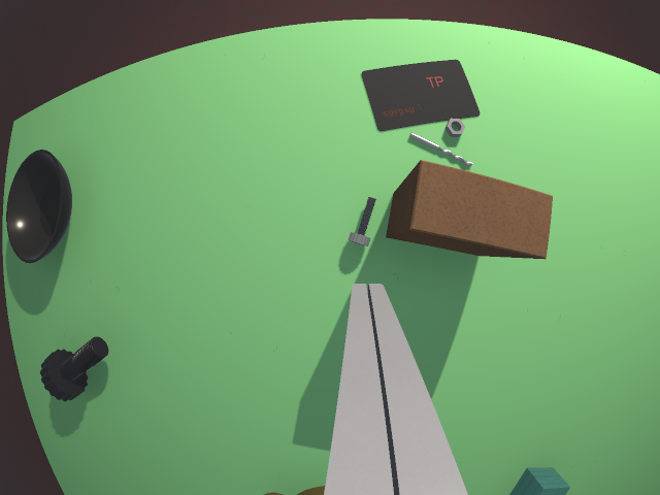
How far is the bolt @ (363, 225) from me, looking through this camera? Use cm. Answer in a sentence.
As far as I can tell, the bolt @ (363, 225) is 21.4 centimeters from the camera.
How far is the bowl @ (38, 206) from me, looking through this camera? Use cm. Answer in a sentence.
As far as I can tell, the bowl @ (38, 206) is 23.5 centimeters from the camera.
How far is the nut @ (458, 125) from me, looking through this camera? Use cm. Answer in a sentence.
As far as I can tell, the nut @ (458, 125) is 21.7 centimeters from the camera.
How far is the card @ (419, 94) from me, looking through this camera? Use cm. Answer in a sentence.
As far as I can tell, the card @ (419, 94) is 22.1 centimeters from the camera.
How far is the box @ (469, 213) from me, looking through this camera? Use cm. Answer in a sentence.
As far as I can tell, the box @ (469, 213) is 13.3 centimeters from the camera.
